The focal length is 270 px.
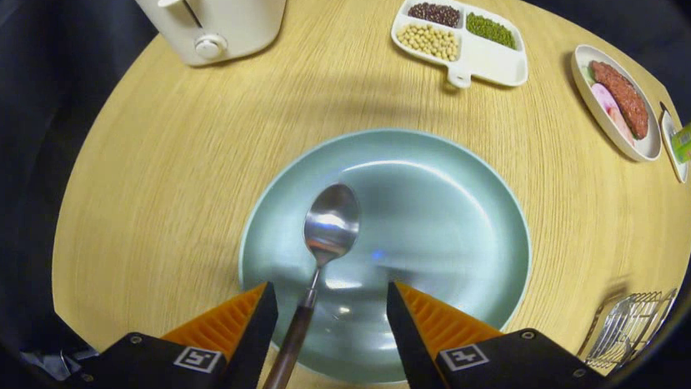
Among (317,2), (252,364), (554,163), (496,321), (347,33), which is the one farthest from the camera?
(317,2)

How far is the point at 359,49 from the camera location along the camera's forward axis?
0.268 m

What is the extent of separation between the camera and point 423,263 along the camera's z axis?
19.5 centimetres

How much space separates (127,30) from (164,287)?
747 mm

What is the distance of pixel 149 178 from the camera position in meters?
0.232

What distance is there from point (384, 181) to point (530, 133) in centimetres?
17.0

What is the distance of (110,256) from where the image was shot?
209 millimetres

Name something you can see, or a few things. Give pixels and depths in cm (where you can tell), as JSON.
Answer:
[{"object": "wire cutlery holder", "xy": [630, 331]}, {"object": "round wooden table", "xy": [167, 143], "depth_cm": 24.3}, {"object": "pale green plate", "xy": [443, 201], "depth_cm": 20.4}, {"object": "spoon", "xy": [322, 256], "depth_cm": 19.5}]

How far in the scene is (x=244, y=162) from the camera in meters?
0.233

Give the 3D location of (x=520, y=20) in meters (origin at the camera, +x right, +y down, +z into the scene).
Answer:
(0.294, -0.316, 0.283)

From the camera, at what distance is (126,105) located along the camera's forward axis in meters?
0.262

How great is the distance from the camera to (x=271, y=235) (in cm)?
19.5

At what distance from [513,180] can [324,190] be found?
0.171 metres

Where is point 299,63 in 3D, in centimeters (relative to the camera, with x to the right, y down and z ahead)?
(-4.9, -16.5, 26.6)

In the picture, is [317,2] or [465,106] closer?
[465,106]

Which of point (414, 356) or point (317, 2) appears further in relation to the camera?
point (317, 2)

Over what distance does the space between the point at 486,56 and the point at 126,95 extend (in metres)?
0.470

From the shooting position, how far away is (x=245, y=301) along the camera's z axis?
12.2cm
